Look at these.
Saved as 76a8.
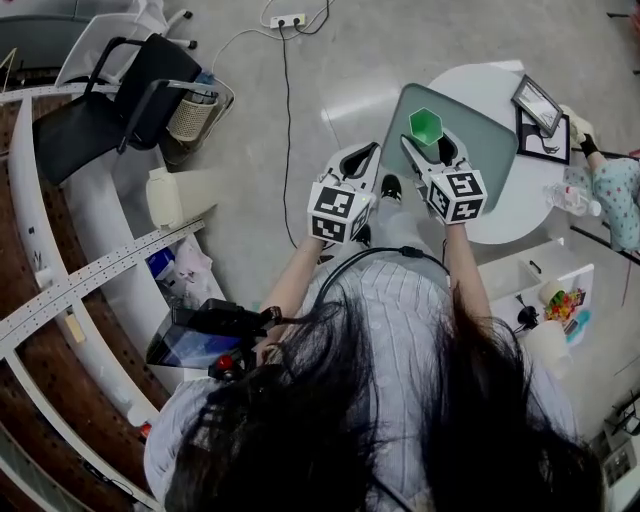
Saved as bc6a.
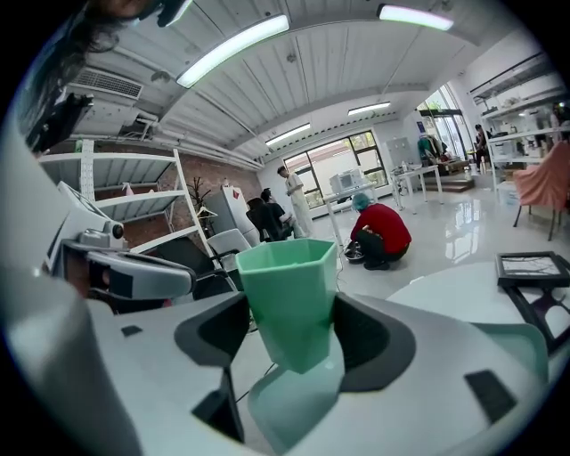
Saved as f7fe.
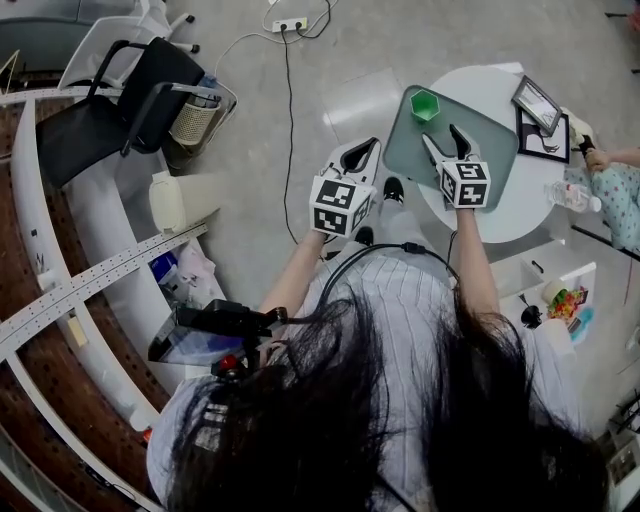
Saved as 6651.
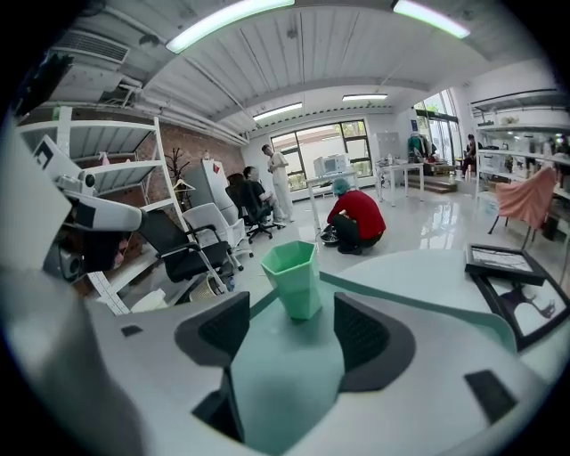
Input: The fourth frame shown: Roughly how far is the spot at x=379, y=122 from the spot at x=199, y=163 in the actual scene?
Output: About 5.47 m apart.
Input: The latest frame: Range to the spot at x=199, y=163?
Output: Depth: 2.33 m.
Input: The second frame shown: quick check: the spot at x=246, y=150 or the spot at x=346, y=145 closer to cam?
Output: Pretty sure it's the spot at x=246, y=150.
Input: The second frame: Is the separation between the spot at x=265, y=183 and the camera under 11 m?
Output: yes
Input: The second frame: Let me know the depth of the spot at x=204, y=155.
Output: Approximately 2.36 m.
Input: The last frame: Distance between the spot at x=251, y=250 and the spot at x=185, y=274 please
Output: About 0.98 m, straight-line.
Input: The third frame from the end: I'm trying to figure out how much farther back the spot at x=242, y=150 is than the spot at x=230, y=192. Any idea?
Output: 1.35 m farther.
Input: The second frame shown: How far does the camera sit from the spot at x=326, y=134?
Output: Looks like 3.90 m.
